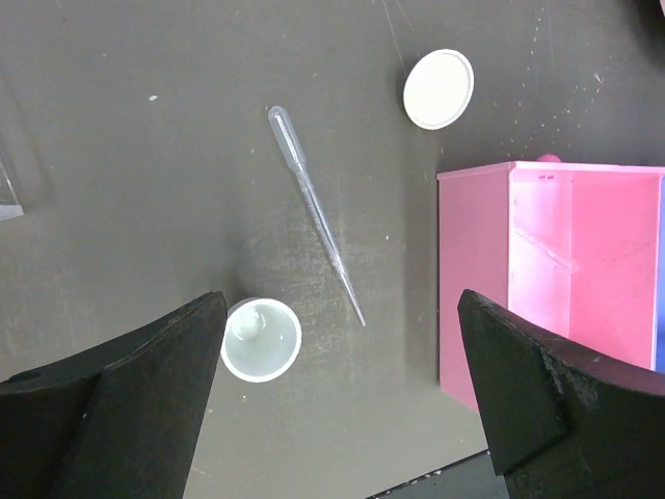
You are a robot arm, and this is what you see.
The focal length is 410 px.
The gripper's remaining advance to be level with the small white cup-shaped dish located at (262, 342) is 0.031 m.
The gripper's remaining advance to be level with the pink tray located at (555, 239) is 0.153 m.
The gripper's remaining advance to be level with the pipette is 0.140 m.
